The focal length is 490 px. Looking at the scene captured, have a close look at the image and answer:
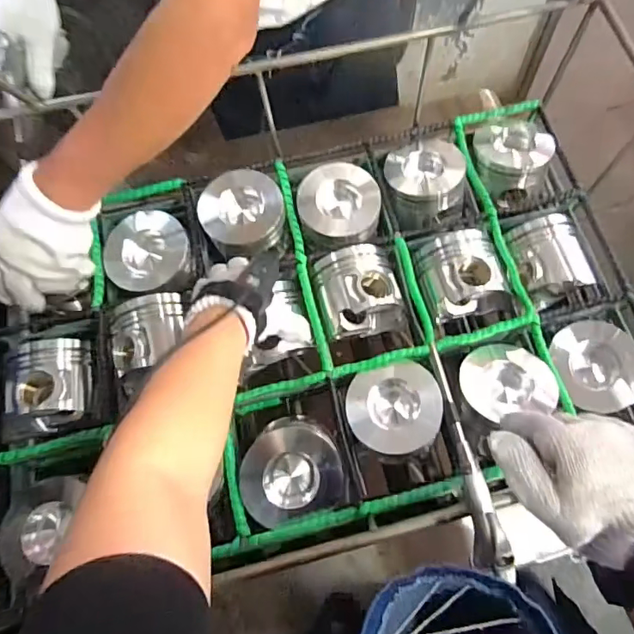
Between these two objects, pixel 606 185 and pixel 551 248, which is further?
pixel 606 185

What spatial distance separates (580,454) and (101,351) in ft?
1.782

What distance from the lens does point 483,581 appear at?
0.259 meters

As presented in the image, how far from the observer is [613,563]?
335 millimetres

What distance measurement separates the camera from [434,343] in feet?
1.937

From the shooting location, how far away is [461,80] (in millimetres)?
1321

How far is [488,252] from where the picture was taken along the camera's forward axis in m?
0.616

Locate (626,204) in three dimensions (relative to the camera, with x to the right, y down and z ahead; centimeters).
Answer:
(97.6, -35.6, 145.1)

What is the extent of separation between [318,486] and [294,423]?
0.279ft

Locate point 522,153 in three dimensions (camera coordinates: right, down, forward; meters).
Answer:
(0.293, -0.233, 0.665)

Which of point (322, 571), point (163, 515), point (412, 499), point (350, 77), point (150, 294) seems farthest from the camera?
point (350, 77)

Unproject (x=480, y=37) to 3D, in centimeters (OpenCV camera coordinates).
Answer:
(43.5, -74.4, 123.5)

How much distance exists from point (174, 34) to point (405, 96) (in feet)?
3.670

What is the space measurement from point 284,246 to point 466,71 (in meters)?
0.958

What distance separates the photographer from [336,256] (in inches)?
24.88

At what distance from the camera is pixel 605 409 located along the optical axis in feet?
1.891

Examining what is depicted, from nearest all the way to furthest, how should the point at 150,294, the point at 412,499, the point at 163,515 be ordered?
1. the point at 163,515
2. the point at 412,499
3. the point at 150,294

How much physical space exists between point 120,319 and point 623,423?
1.797 ft

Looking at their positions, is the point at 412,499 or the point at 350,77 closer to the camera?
the point at 412,499

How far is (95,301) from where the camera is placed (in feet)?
2.088

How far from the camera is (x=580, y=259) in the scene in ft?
1.972

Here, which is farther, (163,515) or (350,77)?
(350,77)

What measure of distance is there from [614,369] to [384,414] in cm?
29.0
